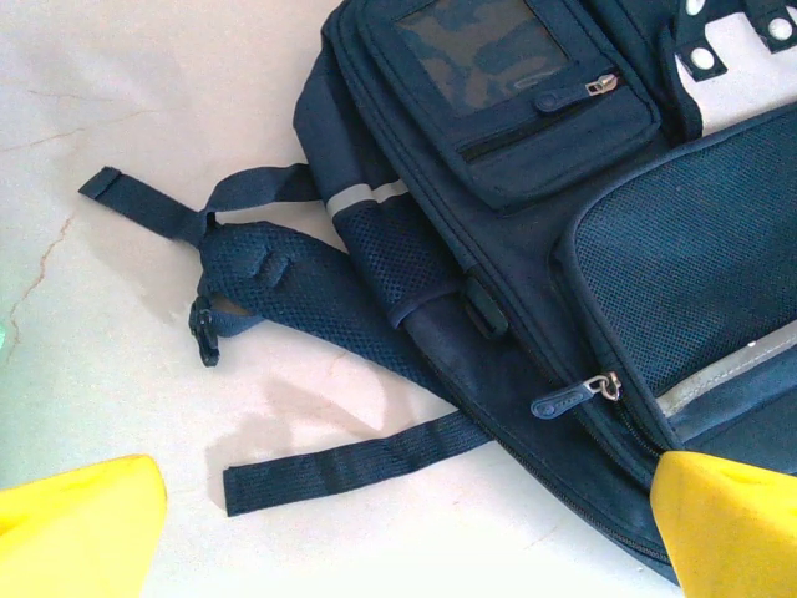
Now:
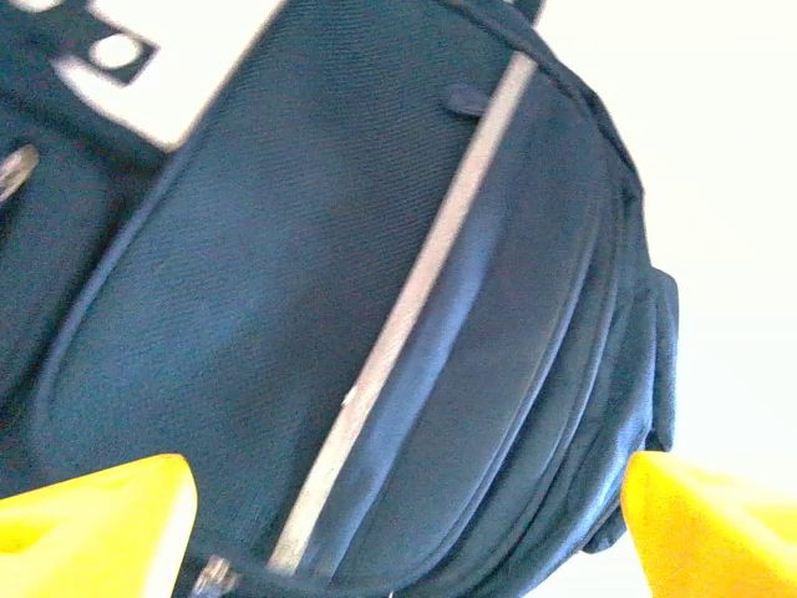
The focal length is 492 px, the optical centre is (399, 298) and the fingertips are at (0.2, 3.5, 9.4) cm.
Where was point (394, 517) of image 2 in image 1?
[737, 440]
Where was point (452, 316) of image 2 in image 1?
out of view
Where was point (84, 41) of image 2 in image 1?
[692, 44]
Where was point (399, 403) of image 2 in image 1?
[785, 371]
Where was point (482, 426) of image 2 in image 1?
out of view
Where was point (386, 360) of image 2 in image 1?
[791, 340]
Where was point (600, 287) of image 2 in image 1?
out of view
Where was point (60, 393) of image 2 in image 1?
[592, 214]
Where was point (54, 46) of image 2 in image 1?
[679, 41]
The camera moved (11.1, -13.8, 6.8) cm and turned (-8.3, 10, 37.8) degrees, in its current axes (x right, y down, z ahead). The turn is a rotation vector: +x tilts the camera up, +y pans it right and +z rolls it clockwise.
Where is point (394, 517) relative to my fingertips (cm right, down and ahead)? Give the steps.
Match in image 1: (737, 440)
Lens distortion: small
Without the rotation = (737, 440) rotated by (8.3, -10, -37.8) degrees = (620, 174)
Parallax in y = 174 − 517 = -343 px
Pixels from centre = 174 − 298 = -124 px
Depth = (focal length × move down − pixels from centre × move ahead) ÷ parallax = (492 × (-13.8) − (-124) × 6.8) ÷ (-343) = (-6789.6 − (-843.2)) ÷ (-343) = -5946.4 ÷ (-343) = 17.3 cm
Right of the camera = (x − centre x) × depth ÷ focal length = (394 − 399) × 17.3 ÷ 492 = -0.2 cm
Down from the camera = (y − centre y) × depth ÷ focal length = (517 − 298) × 17.3 ÷ 492 = 7.7 cm
From the fingertips = (right, down, depth) − fingertips = (-0.2, 7.7, 17.3) − (0.2, 3.5, 9.4) = (-0.4, 4.2, 7.9) cm
Is that point where the fingertips would close? no
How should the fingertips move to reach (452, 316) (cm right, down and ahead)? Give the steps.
Match in image 1: out of view, so can't triangulate
Depth ≈ 18.3 cm
Right of the camera = (x − centre x) × depth ÷ focal length = (452 − 399) × 18.3 ÷ 492 = 2.0 cm
Down from the camera = (y − centre y) × depth ÷ focal length = (316 − 298) × 18.3 ÷ 492 = 0.7 cm
From the fingertips = (right, down, depth) − fingertips = (2.0, 0.7, 18.3) − (0.2, 3.5, 9.4) = (1.8, -2.8, 8.9) cm
Is that point where the fingertips would close? no
